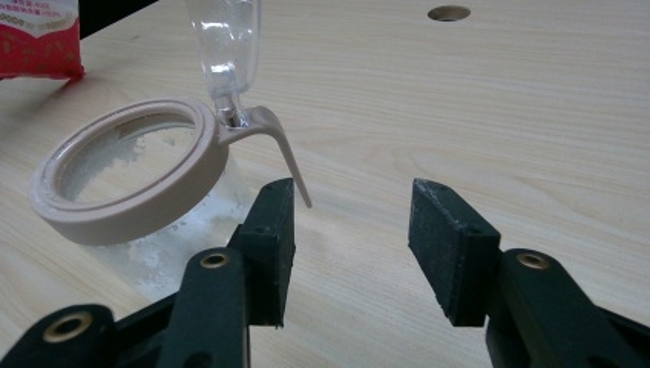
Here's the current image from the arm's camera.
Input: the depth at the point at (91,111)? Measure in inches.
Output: about 14.5 inches
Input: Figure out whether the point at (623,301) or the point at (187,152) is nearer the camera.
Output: the point at (187,152)
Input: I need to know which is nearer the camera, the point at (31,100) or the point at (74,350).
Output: the point at (74,350)
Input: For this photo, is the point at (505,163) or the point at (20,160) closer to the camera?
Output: the point at (505,163)
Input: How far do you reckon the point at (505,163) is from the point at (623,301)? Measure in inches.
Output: about 3.9 inches
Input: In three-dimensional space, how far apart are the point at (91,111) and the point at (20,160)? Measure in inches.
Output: about 3.2 inches
